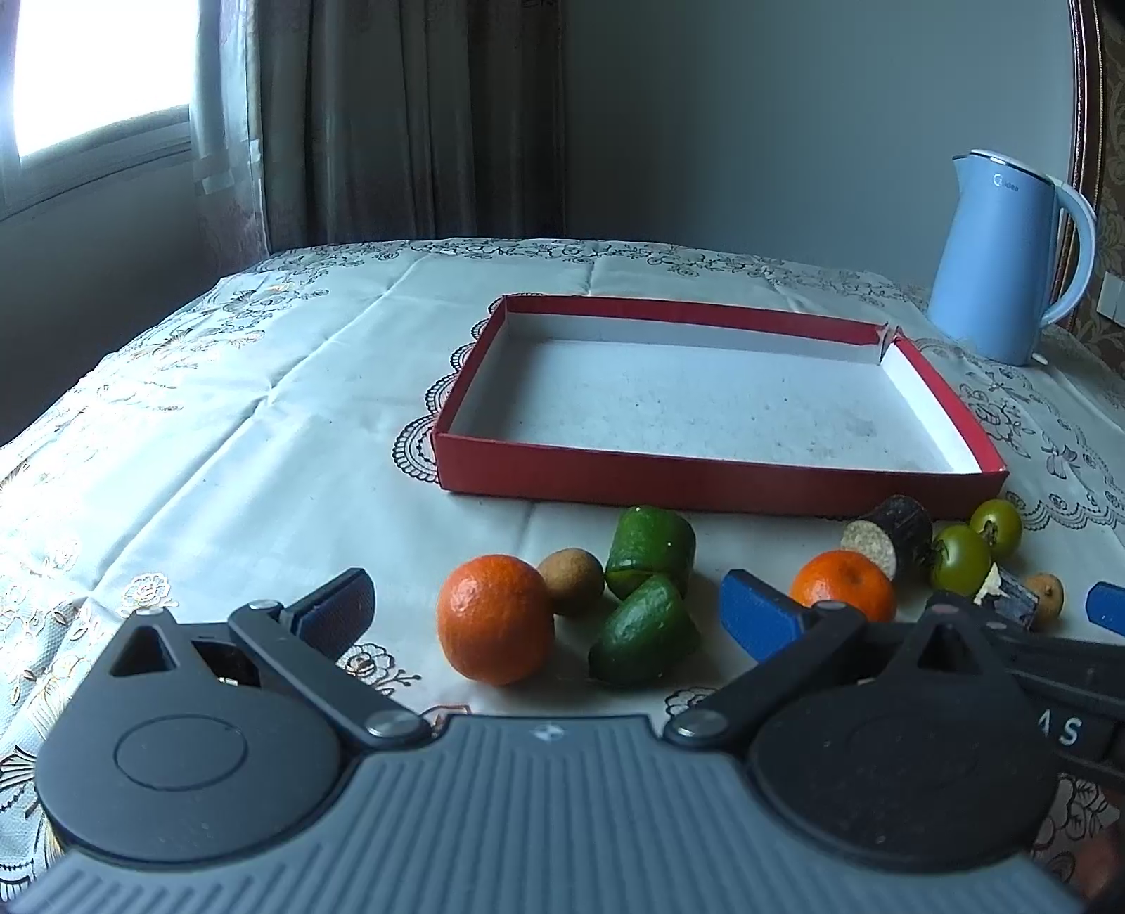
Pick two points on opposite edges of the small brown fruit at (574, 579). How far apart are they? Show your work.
True size: about 2.5 cm
Opposite edges: (563, 549), (587, 613)
Size in the image = sqrt((587 - 563)^2 + (613 - 549)^2) = 68 px
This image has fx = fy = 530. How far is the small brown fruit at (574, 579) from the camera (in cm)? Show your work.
Depth = focal length * true size / size in the image = 530 * 2.5 / 68 = 19.5 cm
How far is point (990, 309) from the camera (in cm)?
40.8
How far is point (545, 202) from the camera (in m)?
1.30
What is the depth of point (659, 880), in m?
0.04
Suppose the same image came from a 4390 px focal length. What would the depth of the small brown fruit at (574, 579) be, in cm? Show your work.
Depth = focal length * true size / size in the image = 4390 * 2.5 / 68 = 161.4 cm
